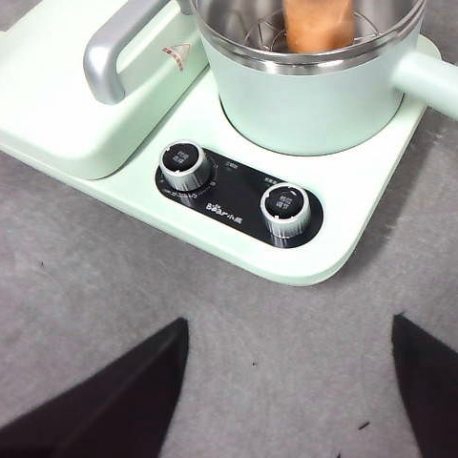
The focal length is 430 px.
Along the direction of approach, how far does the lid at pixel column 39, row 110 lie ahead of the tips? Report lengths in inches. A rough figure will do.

about 9 in

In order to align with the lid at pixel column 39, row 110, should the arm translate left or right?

left

